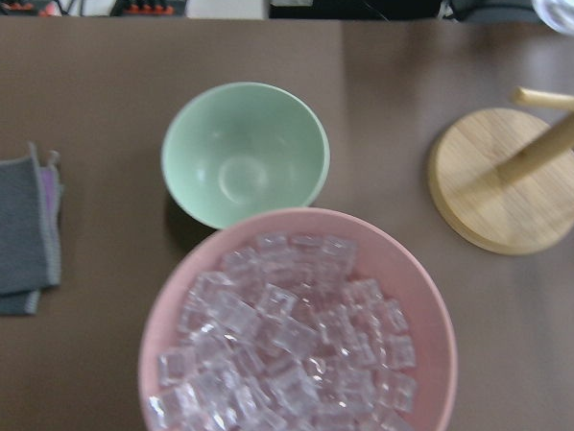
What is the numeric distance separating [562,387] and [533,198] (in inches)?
6.97

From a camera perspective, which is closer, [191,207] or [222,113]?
[191,207]

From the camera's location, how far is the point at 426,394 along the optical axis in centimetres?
31.5

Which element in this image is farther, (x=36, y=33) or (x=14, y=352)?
(x=36, y=33)

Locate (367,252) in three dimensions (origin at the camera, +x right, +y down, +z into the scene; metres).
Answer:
(0.063, 0.030, 0.350)

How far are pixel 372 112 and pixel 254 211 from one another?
0.171 metres

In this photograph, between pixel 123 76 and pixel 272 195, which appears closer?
pixel 272 195

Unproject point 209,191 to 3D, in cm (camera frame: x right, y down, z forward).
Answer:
(-7.3, -2.3, 42.3)

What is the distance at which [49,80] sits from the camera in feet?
1.531

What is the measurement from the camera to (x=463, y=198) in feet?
1.422

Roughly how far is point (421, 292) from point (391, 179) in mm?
154

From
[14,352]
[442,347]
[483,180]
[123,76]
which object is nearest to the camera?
[442,347]

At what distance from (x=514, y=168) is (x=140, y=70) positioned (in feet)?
1.307

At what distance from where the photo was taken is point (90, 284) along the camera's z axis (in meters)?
0.394

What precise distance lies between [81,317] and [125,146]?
0.169 metres

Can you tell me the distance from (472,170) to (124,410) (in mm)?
387

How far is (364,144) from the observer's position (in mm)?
463

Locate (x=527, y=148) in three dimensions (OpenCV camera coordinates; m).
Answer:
(0.225, -0.063, 0.413)

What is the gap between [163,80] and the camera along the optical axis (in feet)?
1.562

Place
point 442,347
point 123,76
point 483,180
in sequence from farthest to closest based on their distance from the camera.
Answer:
1. point 123,76
2. point 483,180
3. point 442,347

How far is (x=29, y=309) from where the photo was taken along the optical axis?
1.232 ft

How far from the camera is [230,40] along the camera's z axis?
1.627 ft

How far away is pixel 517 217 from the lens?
430mm
